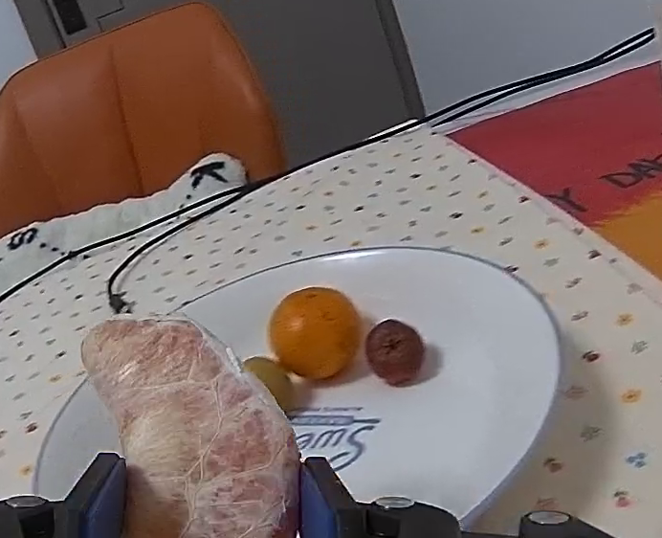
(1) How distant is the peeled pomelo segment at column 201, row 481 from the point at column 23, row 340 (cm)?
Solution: 39.5 cm.
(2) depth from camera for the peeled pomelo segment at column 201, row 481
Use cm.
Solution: 12.7 cm.
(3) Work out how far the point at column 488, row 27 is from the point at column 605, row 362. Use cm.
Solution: 122.7 cm.
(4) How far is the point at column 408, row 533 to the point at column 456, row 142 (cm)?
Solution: 49.8 cm.
